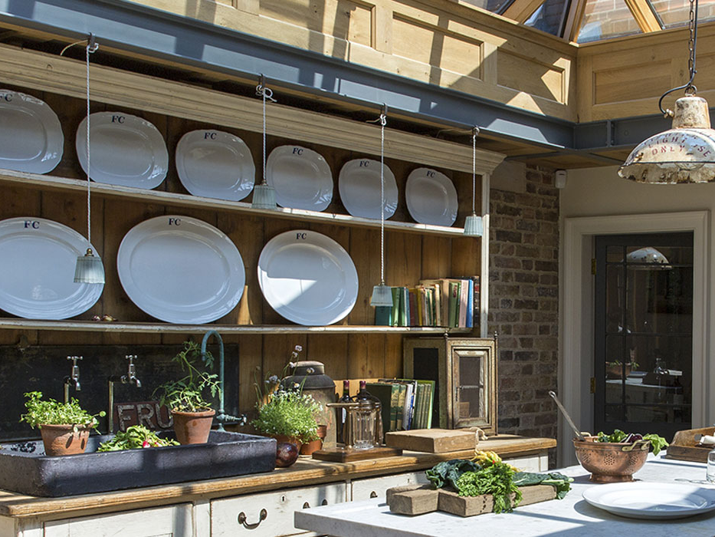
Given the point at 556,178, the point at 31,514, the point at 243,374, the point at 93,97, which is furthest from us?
the point at 556,178

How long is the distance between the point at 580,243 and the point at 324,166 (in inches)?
84.9

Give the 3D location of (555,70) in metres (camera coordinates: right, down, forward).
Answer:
(1.04, -1.05, 5.71)

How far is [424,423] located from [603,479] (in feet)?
6.28

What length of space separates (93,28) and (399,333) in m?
2.31

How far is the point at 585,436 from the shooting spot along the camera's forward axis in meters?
3.57

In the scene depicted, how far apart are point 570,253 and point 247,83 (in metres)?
2.87

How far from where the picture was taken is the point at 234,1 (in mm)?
4308

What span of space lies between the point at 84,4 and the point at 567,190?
367 centimetres

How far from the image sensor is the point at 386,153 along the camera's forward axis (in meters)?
5.27

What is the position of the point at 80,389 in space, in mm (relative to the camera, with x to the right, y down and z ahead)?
(-1054, 464, 4398)

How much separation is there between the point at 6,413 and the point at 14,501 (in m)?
0.61

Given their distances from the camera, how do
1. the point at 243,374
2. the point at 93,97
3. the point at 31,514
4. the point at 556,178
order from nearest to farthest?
the point at 31,514
the point at 93,97
the point at 243,374
the point at 556,178

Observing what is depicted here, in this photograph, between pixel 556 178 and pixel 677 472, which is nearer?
pixel 677 472

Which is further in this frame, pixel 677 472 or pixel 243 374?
pixel 243 374

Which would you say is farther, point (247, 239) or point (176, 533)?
point (247, 239)

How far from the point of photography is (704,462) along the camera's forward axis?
3.97 meters

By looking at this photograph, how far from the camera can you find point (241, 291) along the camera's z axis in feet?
16.0

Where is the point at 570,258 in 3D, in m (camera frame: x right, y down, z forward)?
(1.32, -0.06, 6.71)

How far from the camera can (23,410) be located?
13.8 ft

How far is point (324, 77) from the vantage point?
15.1ft

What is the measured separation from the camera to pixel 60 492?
3705 mm

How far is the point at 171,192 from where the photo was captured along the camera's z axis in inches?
186
